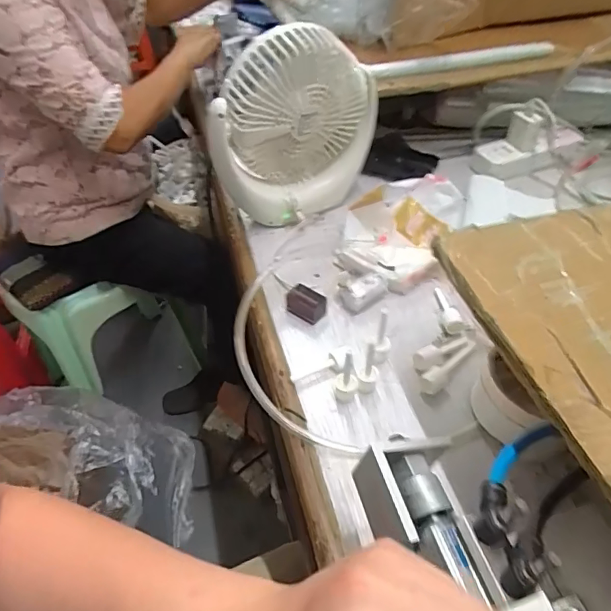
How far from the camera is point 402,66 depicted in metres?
0.622

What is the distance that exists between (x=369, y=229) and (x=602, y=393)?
338 millimetres

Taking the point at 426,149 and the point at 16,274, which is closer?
the point at 426,149

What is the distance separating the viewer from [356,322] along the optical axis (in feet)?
1.664

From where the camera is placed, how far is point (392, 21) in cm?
65.7

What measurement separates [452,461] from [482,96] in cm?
61.4

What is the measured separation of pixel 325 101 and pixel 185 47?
408 mm

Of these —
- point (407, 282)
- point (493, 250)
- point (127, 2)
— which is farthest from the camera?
point (127, 2)

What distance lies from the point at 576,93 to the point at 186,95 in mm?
648

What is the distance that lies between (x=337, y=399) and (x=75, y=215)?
633 mm

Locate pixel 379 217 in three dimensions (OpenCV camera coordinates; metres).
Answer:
(0.084, -0.100, 0.550)

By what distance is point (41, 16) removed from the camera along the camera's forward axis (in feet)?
2.056

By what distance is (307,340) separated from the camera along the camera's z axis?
49.0 cm

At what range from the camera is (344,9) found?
0.731m

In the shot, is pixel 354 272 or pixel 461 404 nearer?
pixel 461 404

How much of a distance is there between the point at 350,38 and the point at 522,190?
0.329 meters

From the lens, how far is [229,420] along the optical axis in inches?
43.65

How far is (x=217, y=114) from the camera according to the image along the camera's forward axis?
19.39 inches

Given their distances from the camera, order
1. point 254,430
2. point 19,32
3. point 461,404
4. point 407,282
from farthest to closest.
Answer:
point 254,430 > point 19,32 > point 407,282 > point 461,404

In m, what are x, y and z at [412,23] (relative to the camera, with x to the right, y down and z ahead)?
(0.147, -0.388, 0.668)

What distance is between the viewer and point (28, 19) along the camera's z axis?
621 mm

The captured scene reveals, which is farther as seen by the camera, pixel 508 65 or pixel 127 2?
pixel 127 2

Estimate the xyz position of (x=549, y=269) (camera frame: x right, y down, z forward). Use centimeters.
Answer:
(17.2, -2.5, 34.3)
